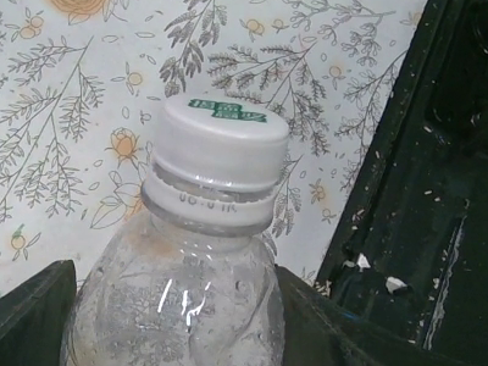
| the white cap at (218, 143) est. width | 1 in |
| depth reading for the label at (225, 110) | 4 in |
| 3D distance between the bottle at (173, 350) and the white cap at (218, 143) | 2 in |
